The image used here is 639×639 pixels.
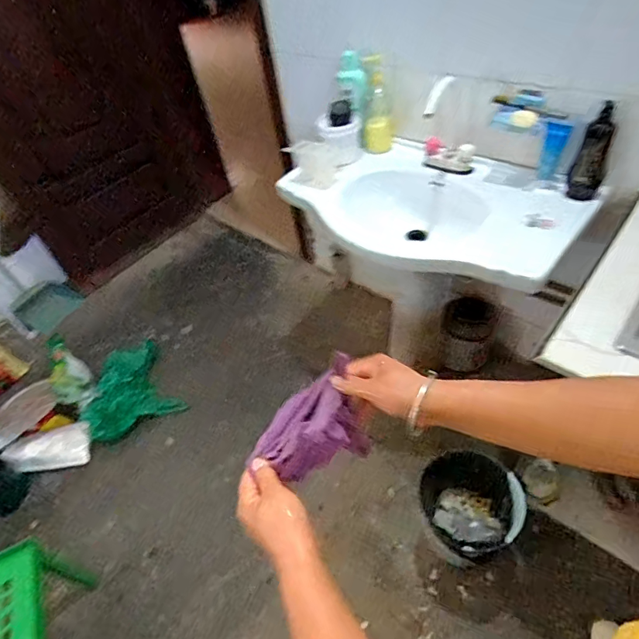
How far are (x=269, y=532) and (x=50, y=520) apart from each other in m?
1.559

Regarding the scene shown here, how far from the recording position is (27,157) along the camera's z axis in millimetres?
2005

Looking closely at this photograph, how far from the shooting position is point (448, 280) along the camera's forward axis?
1.139 meters

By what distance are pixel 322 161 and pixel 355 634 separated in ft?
3.750

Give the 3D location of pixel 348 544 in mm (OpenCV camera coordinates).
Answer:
(87, 674, 1308)

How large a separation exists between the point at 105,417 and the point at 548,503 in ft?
4.884

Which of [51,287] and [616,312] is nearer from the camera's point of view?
[616,312]

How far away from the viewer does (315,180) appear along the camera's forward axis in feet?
4.218

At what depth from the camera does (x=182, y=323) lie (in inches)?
79.11

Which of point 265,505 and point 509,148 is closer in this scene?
point 265,505

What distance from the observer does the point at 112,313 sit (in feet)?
6.457

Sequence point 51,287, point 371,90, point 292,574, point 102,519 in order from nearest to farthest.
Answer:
1. point 292,574
2. point 371,90
3. point 102,519
4. point 51,287

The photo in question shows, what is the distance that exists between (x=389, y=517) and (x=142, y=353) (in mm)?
1190

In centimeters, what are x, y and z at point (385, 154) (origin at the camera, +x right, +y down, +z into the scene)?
(19.3, -48.4, 128.3)

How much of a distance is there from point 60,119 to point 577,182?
2.133 metres

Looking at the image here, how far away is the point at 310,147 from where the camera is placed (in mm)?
1225

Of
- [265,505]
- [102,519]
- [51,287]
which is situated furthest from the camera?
[51,287]

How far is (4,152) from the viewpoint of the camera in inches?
76.06

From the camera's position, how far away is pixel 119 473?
161.2cm

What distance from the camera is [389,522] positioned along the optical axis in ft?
4.474

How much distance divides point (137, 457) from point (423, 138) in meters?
1.503

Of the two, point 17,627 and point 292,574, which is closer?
point 292,574

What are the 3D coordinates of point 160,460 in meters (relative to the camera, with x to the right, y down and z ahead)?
(-0.581, 0.517, 1.598)
